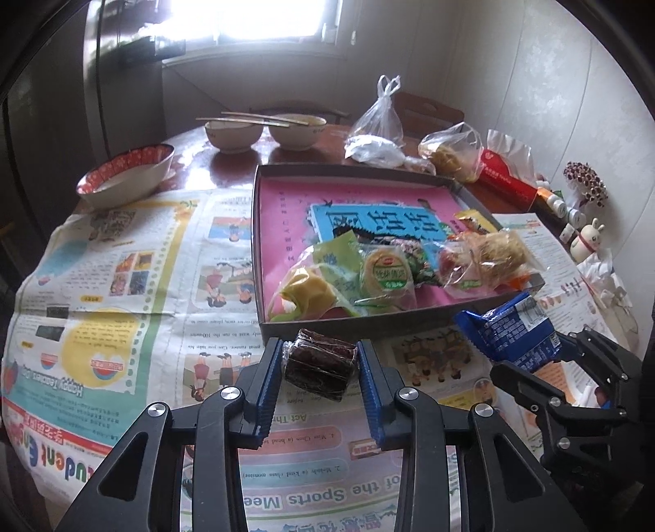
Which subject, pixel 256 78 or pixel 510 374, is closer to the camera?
pixel 510 374

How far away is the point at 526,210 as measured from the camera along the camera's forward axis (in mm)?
440

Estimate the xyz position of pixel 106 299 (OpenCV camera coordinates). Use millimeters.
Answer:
(-198, 17, 168)

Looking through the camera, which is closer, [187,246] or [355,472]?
[355,472]

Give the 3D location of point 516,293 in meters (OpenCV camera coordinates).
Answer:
(0.184, 0.012, 0.188)

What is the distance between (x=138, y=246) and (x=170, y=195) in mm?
109

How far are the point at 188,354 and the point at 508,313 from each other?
0.219 metres

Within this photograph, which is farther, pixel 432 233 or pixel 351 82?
pixel 351 82

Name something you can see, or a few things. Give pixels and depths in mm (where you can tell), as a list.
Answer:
- grey box tray (352, 323): 154 mm
- red-rimmed bowl (127, 176)
- red pack (508, 180): 433 mm
- small dark brown wrapped snack (319, 366): 102 mm

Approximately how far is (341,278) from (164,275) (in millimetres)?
157

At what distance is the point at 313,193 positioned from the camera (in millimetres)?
296

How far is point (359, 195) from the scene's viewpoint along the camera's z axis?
0.311 meters

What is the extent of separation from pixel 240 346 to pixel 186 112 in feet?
4.293

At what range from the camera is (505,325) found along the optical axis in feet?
0.421

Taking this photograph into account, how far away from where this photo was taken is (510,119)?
71.3 centimetres

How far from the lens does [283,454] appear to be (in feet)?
0.404

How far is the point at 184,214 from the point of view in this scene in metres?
0.260

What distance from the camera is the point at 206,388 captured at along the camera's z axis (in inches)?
5.60
